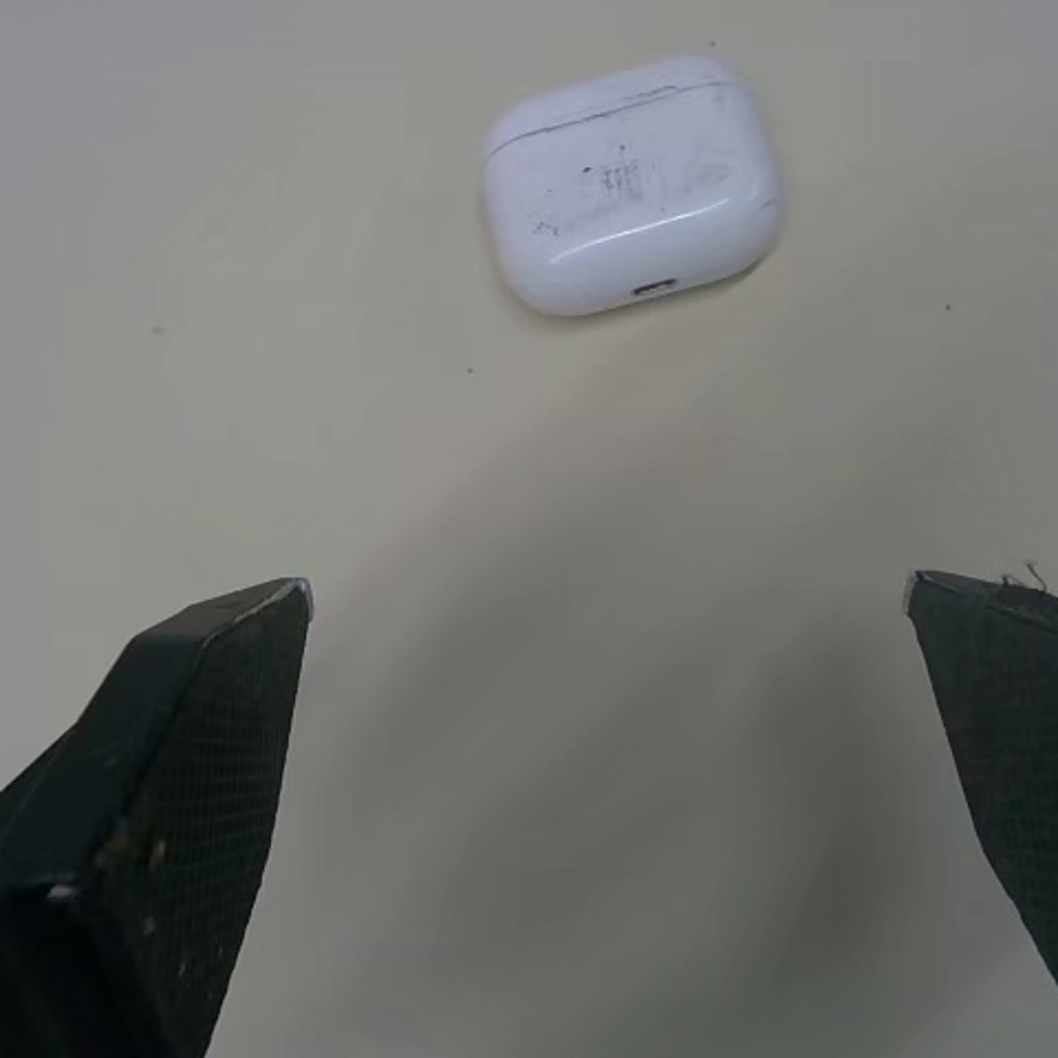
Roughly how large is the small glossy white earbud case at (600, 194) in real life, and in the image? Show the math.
Physical size ≈ 4.9 cm
Edges: (490, 224), (773, 148)
Size in the image = √((773 − 490)² + (224 − 148)²) = 293 px
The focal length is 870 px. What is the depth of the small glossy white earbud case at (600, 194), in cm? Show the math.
Depth = focal length × physical size / size in the image = 870 × 4.9 / 293 = 14.5 cm
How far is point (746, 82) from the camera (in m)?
0.16
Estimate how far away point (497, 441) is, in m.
0.15
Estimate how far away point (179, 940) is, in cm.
6.3
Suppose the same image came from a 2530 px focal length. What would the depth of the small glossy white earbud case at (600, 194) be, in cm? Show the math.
Depth = focal length × physical size / size in the image = 2530 × 4.9 / 293 = 42.3 cm
